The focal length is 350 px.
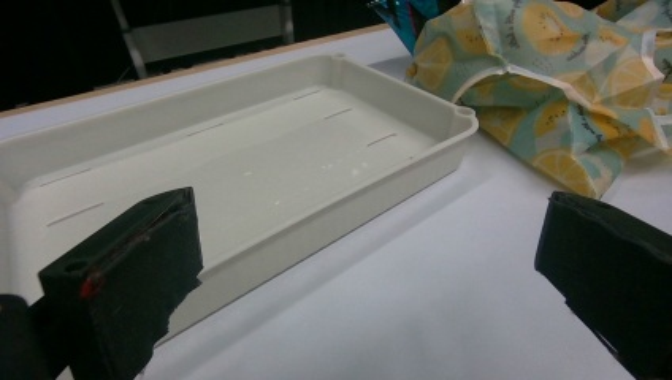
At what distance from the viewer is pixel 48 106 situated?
0.383 meters

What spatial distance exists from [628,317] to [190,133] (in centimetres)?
32.6

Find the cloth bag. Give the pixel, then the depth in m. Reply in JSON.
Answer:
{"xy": [555, 95], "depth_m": 0.257}

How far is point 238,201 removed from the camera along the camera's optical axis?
0.819ft

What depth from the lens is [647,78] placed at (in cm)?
25.3

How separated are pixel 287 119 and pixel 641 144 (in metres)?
0.293

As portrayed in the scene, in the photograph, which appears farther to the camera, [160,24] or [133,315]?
[160,24]

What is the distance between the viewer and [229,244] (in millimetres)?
219

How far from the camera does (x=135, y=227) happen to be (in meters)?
0.071

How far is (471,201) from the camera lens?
25.0 cm

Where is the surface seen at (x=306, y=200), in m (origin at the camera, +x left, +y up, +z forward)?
(0.021, -0.007, 0.250)

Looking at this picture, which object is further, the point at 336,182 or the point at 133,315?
the point at 336,182

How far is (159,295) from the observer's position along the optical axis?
0.075m

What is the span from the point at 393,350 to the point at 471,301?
53 mm

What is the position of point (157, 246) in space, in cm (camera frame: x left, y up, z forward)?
(3.8, -1.2, 7.4)

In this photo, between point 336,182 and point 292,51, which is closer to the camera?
point 336,182

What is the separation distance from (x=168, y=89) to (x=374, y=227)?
0.321 m

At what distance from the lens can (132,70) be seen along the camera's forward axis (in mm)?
1521
